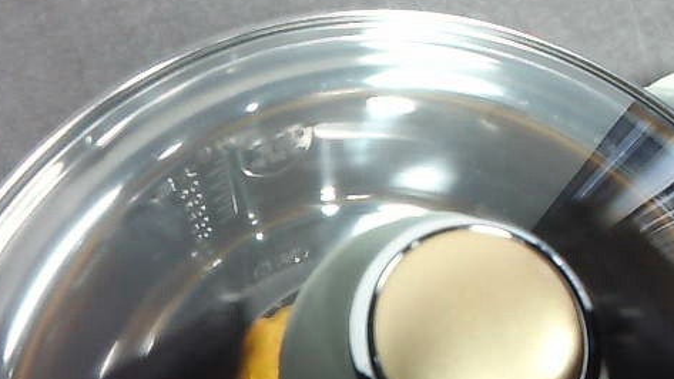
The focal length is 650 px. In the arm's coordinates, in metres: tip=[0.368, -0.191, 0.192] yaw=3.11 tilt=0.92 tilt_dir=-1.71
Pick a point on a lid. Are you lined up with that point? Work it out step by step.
Lid: at (210, 183)
Spot straight below the gripper: (422, 315)
Gap right in the picture: about -0.062 m
Gap up in the picture: about 0.064 m
Picture right, in the arm's axes = (cos(yaw), sin(yaw)) = (cos(3.11), sin(3.11)) = (-1.000, 0.032)
Picture up, in the arm's axes = (-sin(yaw), cos(yaw)) = (-0.032, -1.000)
Move = gap right * picture right + gap up * picture up = -0.062 * (-1.000, 0.032) + 0.064 * (-0.032, -1.000) = (0.060, -0.066) m
Goal = tip + move = (0.368, -0.191) + (0.060, -0.066) = (0.428, -0.257) m
Distance to move = sqrt(0.060^2 + (-0.066)^2) = 0.089 m
Lined up (within 0.02 m)? 0.089 >= 0.02, so no
